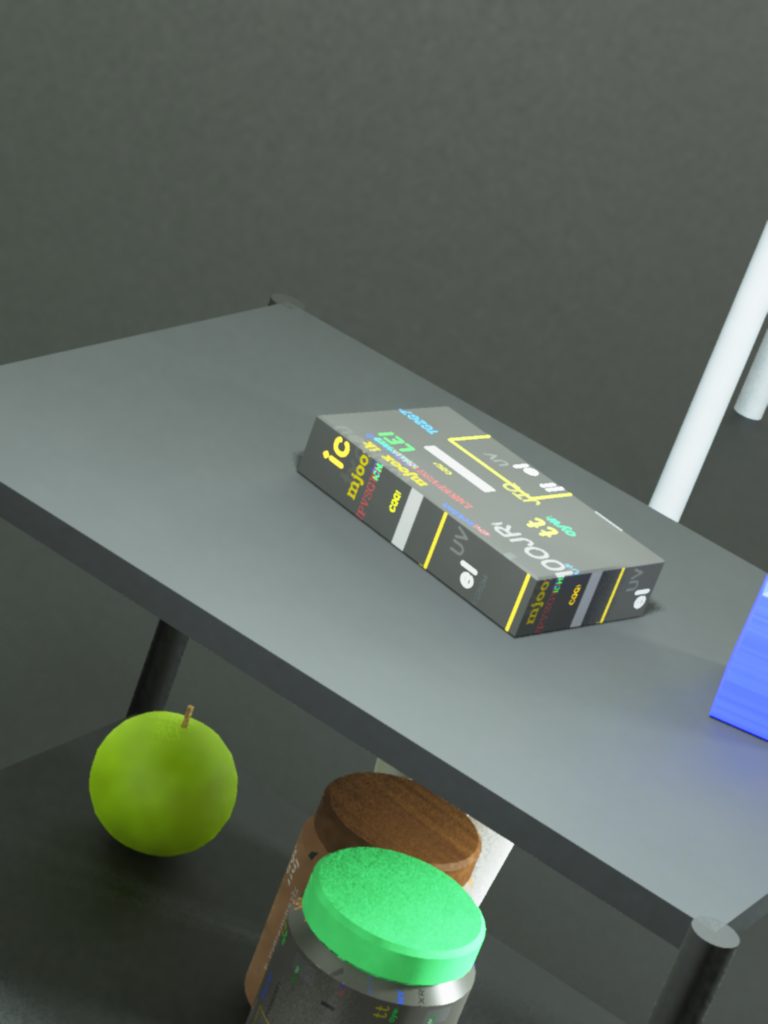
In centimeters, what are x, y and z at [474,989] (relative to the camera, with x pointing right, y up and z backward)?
(3.8, -20.0, -116.7)

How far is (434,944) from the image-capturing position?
0.950 meters

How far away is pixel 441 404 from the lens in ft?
3.790

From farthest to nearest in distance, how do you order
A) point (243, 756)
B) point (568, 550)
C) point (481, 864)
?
point (243, 756) > point (481, 864) > point (568, 550)

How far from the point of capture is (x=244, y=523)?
0.986 metres

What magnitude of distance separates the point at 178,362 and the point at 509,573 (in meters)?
0.195

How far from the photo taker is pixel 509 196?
3.034 meters

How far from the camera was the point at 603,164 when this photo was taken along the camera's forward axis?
3.283m

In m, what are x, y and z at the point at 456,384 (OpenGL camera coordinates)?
(0.064, 0.113, -2.459)

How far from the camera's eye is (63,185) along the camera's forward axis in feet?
8.464

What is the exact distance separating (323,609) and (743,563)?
23.3 centimetres

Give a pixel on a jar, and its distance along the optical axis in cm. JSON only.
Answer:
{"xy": [373, 945], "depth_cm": 94.2}

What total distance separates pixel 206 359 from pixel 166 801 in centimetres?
18.4

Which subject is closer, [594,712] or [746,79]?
[594,712]

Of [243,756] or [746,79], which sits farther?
[746,79]

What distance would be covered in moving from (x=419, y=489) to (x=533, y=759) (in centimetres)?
14.0

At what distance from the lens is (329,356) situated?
116.1 centimetres

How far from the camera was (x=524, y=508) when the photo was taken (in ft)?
3.340
